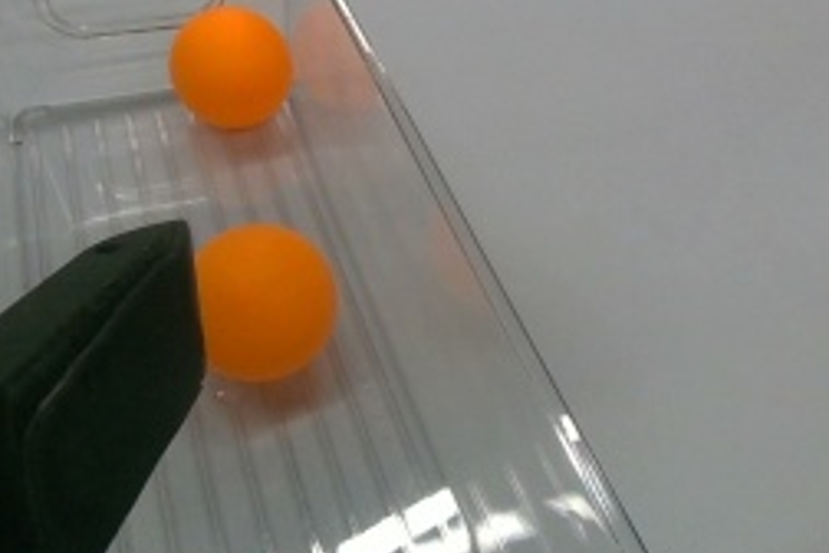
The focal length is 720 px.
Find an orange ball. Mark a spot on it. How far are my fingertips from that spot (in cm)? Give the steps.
Where the fingertips would meet: pixel (511, 251), depth: about 11.4 cm
Orange ball: pixel (231, 54), depth: about 22.6 cm
Forward = object depth - fingertip depth = 22.6 - 11.4 = 11.2 cm
Right of the fingertips: about -7.9 cm
Down from the fingertips: about -5.5 cm
Total distance = sqrt(forward^2 + right^2 + down^2) = sqrt(11.2^2 + (-7.9)^2 + (-5.5)^2) = 14.8 cm
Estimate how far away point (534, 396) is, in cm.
20.7
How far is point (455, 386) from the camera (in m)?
0.205
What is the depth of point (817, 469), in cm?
20.6
